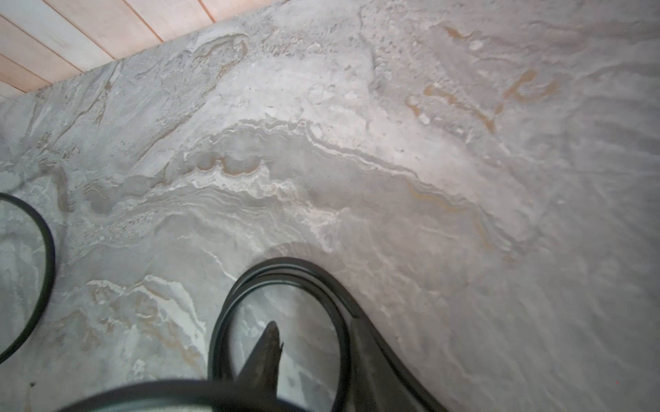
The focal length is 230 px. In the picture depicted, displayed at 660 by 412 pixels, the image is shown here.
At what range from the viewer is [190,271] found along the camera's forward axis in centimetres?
13.7

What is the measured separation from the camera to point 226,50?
0.580 feet

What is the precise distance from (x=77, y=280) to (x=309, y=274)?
187 mm

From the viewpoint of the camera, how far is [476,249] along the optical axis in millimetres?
91

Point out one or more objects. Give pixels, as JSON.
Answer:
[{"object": "looped black cord", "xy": [286, 265]}]

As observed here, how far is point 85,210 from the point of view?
0.624 feet

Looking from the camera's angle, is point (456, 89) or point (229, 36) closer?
point (456, 89)

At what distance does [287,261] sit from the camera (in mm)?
115

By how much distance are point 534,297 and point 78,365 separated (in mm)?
252

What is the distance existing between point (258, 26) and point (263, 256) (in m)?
0.158

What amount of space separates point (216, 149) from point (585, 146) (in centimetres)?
18.2

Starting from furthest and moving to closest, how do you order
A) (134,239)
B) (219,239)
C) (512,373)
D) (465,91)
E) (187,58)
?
(187,58), (134,239), (219,239), (465,91), (512,373)

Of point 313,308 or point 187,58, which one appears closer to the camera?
point 313,308

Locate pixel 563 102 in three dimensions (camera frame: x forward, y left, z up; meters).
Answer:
(0.093, -0.100, 0.038)

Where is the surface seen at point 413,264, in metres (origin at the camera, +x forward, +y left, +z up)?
(0.097, -0.041, -0.024)

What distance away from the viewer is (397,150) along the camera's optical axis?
0.111 metres

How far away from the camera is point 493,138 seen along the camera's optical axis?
0.322ft

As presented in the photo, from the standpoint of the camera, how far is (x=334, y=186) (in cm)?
11.9
